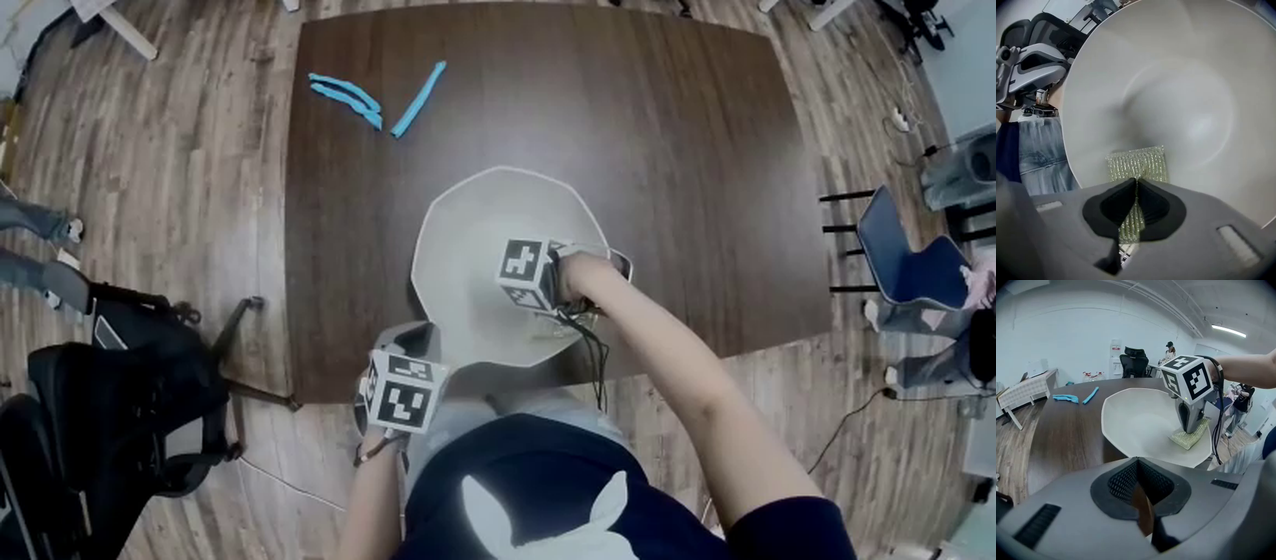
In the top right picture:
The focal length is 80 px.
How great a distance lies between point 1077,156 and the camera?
10.7 centimetres

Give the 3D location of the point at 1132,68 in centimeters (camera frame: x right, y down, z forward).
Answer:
(-0.6, -12.7, 12.0)

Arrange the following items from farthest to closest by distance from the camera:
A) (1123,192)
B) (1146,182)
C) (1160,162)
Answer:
1. (1160,162)
2. (1146,182)
3. (1123,192)

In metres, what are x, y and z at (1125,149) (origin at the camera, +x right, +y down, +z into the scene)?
(-0.018, 0.016, 0.140)

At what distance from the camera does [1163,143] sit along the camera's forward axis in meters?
0.12

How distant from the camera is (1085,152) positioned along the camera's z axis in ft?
0.38

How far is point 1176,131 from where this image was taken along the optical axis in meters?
0.11

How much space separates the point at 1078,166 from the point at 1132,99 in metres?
0.14

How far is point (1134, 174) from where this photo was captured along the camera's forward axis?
0.409 ft

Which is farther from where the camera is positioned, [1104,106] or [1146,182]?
[1104,106]

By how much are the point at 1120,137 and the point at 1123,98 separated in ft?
0.24

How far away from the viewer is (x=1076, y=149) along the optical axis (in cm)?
10.7

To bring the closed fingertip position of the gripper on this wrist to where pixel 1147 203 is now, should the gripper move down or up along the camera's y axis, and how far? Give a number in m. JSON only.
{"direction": "down", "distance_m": 0.024}

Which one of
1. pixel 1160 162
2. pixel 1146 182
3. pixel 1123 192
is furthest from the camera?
pixel 1160 162

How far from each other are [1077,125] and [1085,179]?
0.271 feet

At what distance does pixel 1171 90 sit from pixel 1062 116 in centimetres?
17.2

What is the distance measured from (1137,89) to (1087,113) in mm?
97

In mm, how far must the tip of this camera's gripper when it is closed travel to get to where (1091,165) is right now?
58

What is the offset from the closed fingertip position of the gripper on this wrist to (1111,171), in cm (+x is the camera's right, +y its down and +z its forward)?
(-3.2, 0.3, 2.2)

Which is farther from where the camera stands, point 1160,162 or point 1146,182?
point 1160,162

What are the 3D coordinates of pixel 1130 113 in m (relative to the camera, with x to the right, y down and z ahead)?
(-0.010, -0.047, 0.145)

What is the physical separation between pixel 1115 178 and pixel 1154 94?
0.15m

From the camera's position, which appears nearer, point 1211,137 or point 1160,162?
point 1211,137

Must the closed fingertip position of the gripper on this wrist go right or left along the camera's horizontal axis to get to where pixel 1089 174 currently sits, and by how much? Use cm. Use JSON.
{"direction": "left", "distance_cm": 5.8}

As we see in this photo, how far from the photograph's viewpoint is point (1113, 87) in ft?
0.43

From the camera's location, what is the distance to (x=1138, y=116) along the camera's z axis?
139 millimetres

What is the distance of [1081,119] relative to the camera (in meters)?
0.12
